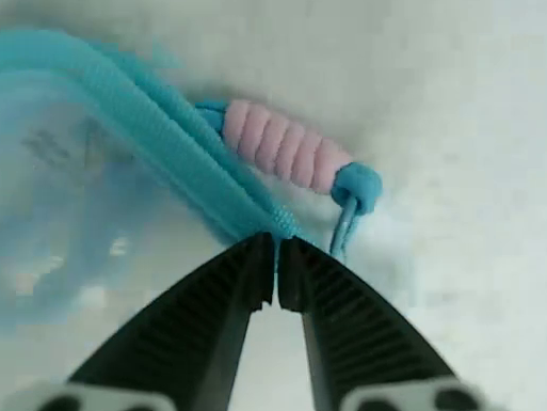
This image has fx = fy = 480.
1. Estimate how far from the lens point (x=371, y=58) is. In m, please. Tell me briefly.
Point (x=371, y=58) lies at roughly 0.155 m from the camera.
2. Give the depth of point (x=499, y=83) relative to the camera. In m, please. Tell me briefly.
In camera coordinates, point (x=499, y=83) has a depth of 0.158 m.
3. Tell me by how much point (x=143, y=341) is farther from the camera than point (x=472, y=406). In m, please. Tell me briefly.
Measured from the camera, point (x=143, y=341) sits behind point (x=472, y=406) by 0.021 m.
